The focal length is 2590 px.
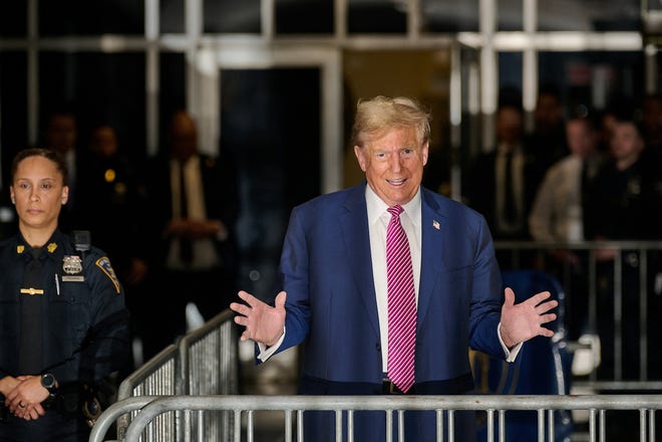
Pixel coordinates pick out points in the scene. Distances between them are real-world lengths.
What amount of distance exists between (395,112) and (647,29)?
12344mm

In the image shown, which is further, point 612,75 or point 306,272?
point 612,75

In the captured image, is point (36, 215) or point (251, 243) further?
point (251, 243)

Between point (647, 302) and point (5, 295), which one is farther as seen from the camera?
point (647, 302)

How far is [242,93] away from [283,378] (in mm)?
2493

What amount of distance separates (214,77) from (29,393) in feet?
40.2

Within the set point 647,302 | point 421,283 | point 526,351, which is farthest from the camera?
point 647,302

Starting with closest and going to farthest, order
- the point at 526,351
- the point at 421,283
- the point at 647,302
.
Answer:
the point at 421,283
the point at 526,351
the point at 647,302

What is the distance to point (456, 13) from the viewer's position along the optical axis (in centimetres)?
2250

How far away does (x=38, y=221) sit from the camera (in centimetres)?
1084

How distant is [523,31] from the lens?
22.5 m

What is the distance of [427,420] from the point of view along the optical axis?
9844 millimetres

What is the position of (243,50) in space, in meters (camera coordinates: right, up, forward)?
(-0.76, 1.47, 22.44)

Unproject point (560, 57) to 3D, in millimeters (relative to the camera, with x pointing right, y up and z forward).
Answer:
(1980, 1408, 22406)

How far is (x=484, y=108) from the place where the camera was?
2245 centimetres

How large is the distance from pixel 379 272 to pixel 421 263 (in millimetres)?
169

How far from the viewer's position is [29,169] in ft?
36.1

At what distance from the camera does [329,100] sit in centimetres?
2248

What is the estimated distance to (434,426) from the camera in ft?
32.5

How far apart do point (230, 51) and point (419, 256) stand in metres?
12.5

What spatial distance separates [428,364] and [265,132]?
1272 cm

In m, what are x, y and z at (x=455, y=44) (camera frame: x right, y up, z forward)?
(1.06, 1.49, 21.95)

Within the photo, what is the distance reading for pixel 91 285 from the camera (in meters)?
10.9
